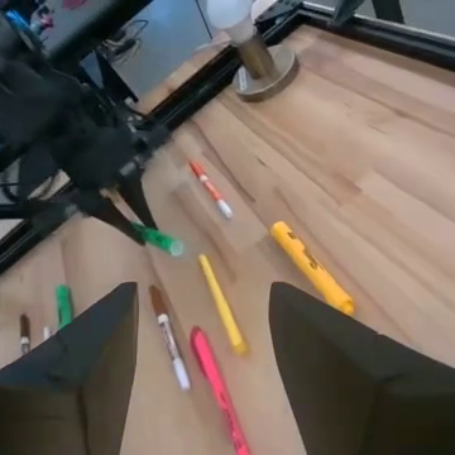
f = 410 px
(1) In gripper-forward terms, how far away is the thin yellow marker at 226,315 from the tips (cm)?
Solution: 24.9 cm
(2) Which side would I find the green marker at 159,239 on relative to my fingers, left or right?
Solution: left
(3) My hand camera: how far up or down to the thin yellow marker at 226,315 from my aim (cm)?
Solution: 16.3 cm down
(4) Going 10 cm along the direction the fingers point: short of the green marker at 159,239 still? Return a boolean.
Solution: true
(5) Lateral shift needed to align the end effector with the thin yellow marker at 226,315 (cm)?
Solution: 4.6 cm right
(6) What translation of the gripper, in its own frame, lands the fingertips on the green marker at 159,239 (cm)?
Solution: 2.1 cm left, 10.9 cm down, 31.5 cm forward
